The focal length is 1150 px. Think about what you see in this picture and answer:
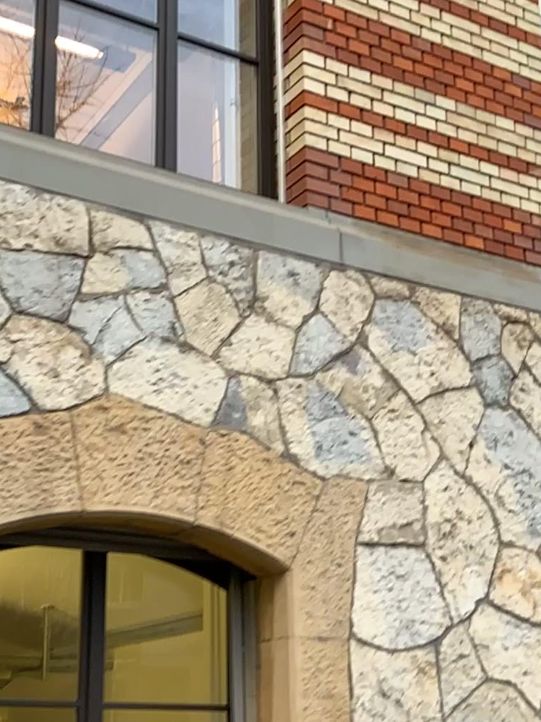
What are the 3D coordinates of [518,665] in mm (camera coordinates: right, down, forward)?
(1055, 1294, 4892)

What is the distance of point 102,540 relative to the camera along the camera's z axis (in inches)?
165

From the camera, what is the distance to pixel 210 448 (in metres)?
4.37

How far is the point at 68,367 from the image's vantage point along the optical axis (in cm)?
418

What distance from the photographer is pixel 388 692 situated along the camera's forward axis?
4.49 m

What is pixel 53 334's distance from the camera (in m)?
4.17

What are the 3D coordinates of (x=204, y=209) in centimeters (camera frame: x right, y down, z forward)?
(-27, -61, 472)

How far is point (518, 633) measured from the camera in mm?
4942

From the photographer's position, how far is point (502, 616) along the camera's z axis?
492 centimetres

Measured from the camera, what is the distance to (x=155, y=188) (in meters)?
4.65

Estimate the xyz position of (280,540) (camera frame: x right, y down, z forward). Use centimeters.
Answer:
(4, 69, 440)

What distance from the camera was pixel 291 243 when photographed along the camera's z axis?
193 inches
